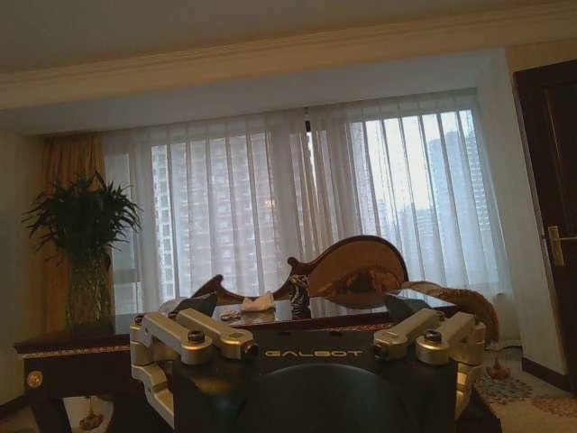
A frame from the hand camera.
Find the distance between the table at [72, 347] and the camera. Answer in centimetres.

Looks like 94.7 centimetres.

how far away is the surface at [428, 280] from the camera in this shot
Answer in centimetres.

294.7 centimetres, roughly.

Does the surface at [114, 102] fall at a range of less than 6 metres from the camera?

Yep

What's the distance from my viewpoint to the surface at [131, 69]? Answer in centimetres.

The camera is 237.4 centimetres from the surface at [131, 69].

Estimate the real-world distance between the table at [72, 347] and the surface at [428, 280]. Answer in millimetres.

~2682 millimetres

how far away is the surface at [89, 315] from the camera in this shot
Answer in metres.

Approximately 2.370 metres.

